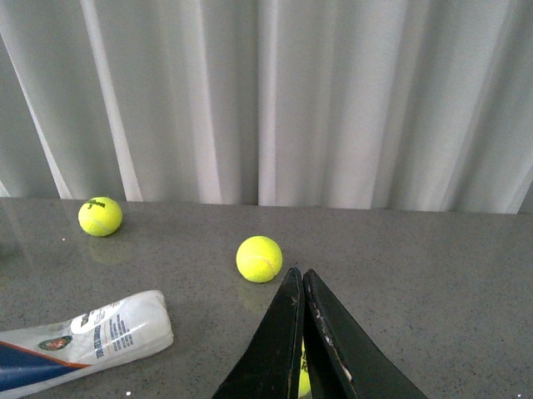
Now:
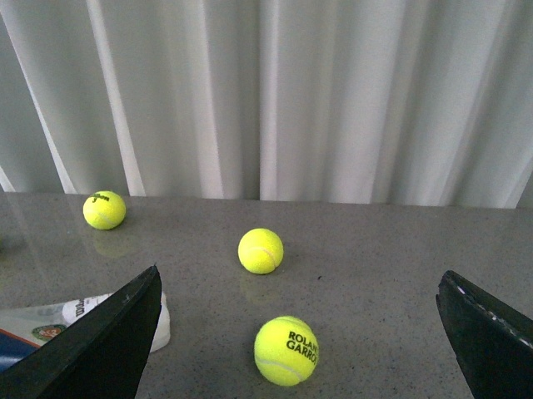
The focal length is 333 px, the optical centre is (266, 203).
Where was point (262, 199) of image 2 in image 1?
[261, 204]
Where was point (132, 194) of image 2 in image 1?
[128, 200]
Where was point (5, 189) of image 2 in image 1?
[0, 195]
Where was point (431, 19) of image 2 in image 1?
[432, 23]
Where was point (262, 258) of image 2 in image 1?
[261, 267]
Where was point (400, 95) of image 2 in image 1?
[400, 99]
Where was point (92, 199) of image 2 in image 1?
[88, 205]
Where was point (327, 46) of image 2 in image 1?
[327, 50]
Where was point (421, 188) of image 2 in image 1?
[422, 193]
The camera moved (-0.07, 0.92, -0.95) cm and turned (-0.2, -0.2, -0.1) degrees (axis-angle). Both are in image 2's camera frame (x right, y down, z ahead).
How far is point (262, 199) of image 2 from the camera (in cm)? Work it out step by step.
Match in image 1: (261, 204)
Lens distortion: small
With the camera's turn undone = (261, 204) rotated by (0.2, 0.2, 0.1) degrees = (262, 203)
Parallax in y = 203 - 199 = 4 px, too small to triangulate
Depth ≈ 70.6 cm
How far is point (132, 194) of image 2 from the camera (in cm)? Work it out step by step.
Match in image 1: (128, 200)
Lens distortion: small
With the camera's turn undone = (128, 200) rotated by (0.2, 0.2, 0.1) degrees = (129, 199)
Parallax in y = 199 - 194 = 5 px, too small to triangulate
Depth ≈ 71.2 cm
